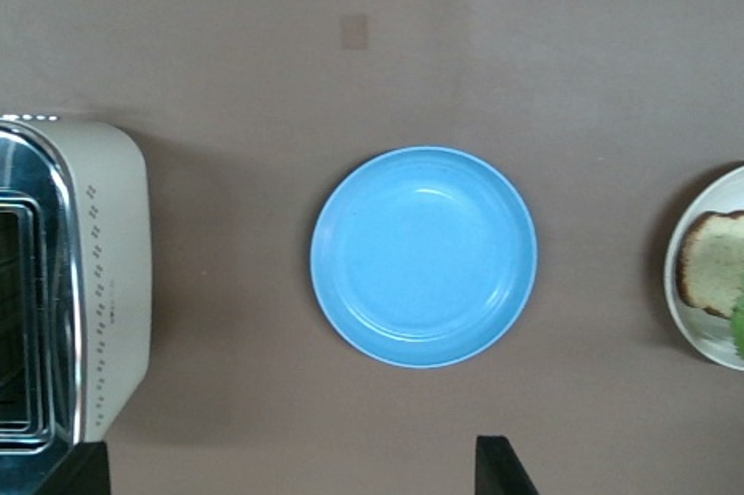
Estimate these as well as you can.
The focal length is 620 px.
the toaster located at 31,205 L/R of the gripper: left
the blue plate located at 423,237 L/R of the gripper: right
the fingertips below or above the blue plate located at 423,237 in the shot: below
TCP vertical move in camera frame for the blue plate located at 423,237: up
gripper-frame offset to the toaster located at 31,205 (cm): left: 17; up: 5; forward: 21
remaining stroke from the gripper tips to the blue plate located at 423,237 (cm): 39
